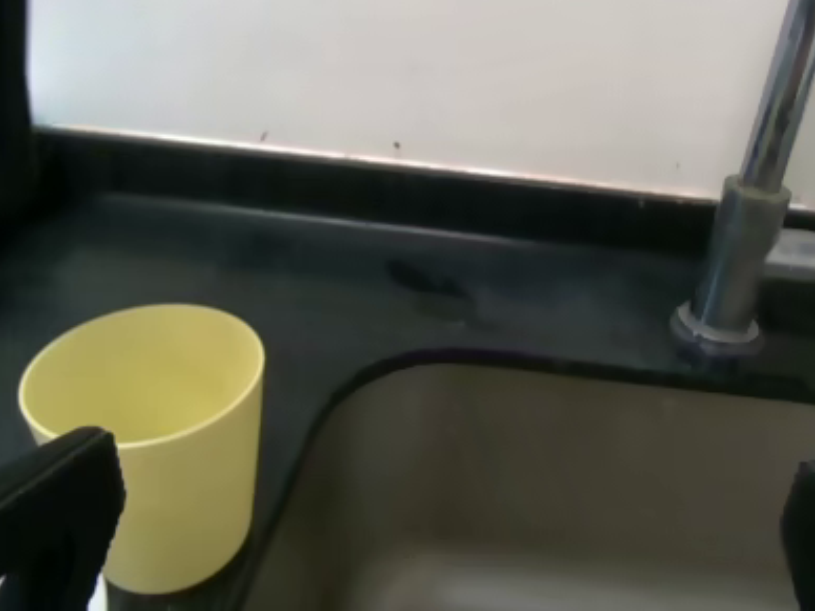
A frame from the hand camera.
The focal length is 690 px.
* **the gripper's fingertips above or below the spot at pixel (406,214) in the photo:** below
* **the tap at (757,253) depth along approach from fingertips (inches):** 10.6
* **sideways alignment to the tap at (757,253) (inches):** right by 6.2
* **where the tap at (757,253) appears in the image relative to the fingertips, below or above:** above
